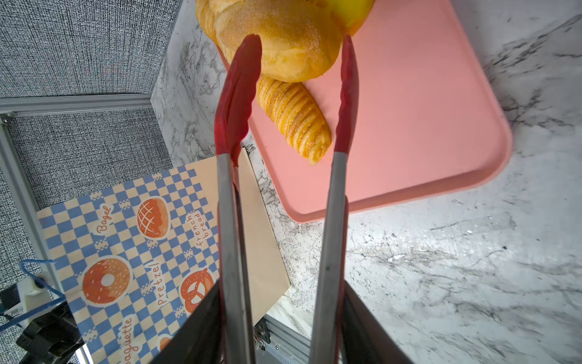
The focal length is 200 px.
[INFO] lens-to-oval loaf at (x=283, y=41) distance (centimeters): 17
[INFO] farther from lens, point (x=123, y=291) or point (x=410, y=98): point (x=123, y=291)
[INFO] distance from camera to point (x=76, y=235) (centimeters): 23
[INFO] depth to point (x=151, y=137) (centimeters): 82
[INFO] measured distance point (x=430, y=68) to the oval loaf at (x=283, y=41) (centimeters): 12
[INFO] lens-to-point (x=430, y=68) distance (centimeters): 17
